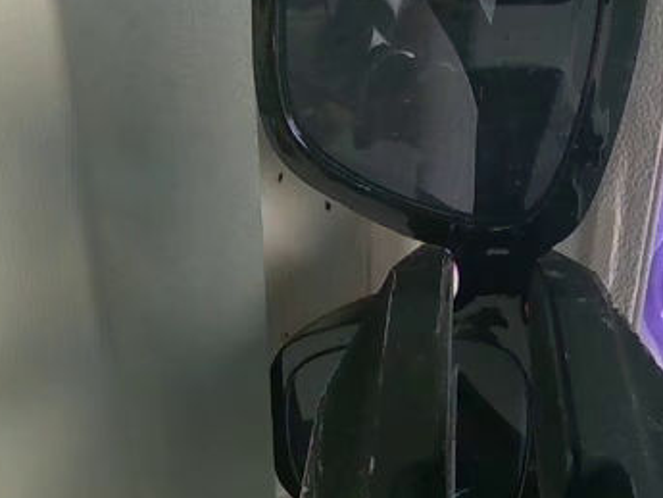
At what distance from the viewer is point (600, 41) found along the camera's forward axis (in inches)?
3.83

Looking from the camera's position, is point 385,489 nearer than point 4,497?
Yes

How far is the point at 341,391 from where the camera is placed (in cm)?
9.2

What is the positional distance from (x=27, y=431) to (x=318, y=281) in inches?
2.41

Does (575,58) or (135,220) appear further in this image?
(135,220)

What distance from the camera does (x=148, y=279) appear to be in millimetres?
124

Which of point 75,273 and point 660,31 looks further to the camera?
point 75,273

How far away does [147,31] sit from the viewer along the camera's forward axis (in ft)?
0.341

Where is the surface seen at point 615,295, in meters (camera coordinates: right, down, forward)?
(0.053, 0.009, 0.137)

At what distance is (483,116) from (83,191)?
0.069m

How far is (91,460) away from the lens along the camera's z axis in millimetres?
153

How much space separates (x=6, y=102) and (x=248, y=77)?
0.039 m

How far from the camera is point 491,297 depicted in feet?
0.380

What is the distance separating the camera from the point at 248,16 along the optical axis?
0.106 m

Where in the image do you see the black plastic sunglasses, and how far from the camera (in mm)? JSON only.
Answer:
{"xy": [446, 37], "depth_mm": 103}

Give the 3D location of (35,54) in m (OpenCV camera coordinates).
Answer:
(-0.045, -0.030, 0.119)

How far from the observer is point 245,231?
11.8 cm

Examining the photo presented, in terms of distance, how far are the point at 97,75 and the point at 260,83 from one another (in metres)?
0.025
